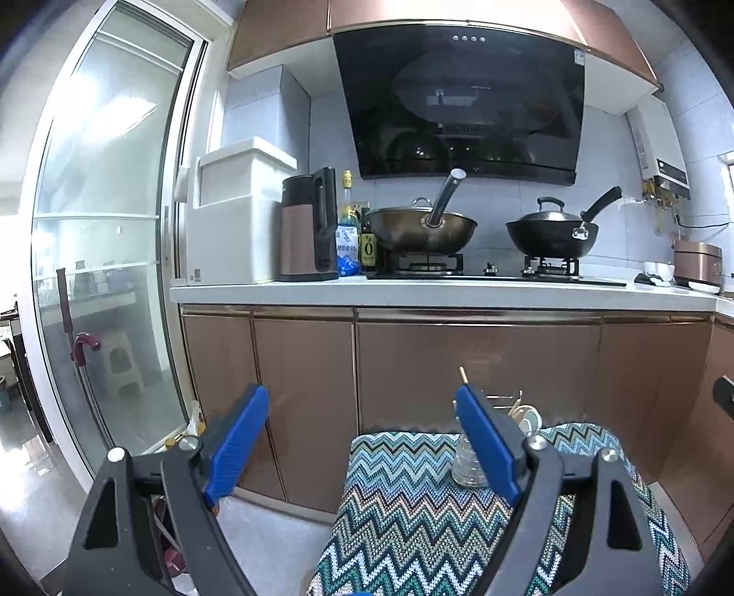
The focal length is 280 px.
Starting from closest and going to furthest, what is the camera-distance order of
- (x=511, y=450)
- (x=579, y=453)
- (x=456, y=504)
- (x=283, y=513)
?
(x=511, y=450), (x=456, y=504), (x=579, y=453), (x=283, y=513)

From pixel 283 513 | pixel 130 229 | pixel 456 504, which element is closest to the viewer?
pixel 456 504

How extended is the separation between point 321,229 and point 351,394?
1.239 feet

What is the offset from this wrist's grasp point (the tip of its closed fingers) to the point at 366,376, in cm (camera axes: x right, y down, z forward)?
(0.7, 11.4, 47.4)

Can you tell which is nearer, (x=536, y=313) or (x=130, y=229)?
(x=536, y=313)

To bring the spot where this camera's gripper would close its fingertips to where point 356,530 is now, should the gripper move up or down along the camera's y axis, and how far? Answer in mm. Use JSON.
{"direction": "down", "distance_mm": 302}

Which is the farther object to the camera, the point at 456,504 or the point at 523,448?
the point at 456,504

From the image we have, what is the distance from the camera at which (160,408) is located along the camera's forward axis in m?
0.811

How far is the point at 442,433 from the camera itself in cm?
59.1

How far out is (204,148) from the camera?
2.625ft

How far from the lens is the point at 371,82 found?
0.708 m

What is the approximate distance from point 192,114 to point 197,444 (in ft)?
4.090

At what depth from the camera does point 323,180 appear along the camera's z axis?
57.3cm

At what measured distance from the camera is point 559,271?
2.291 ft

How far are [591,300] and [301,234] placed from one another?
0.668 metres

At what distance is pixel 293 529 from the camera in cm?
73.4

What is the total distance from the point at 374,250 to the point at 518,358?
66.4 cm

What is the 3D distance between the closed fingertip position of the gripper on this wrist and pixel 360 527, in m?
0.366

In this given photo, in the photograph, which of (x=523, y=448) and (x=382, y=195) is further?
(x=382, y=195)

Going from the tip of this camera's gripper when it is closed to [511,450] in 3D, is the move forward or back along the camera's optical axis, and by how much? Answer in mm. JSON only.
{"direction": "back", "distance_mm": 60}

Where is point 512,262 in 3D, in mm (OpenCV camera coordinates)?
(596, -183, 1010)

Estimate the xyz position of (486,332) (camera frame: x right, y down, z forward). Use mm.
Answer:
(246, 48, 529)

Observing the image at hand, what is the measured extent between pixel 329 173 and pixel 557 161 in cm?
90.0

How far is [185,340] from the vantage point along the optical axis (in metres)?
0.717

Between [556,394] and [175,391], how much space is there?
4.094ft

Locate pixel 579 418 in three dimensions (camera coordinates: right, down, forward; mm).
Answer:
(539, 276, 511)

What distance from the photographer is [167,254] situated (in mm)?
808
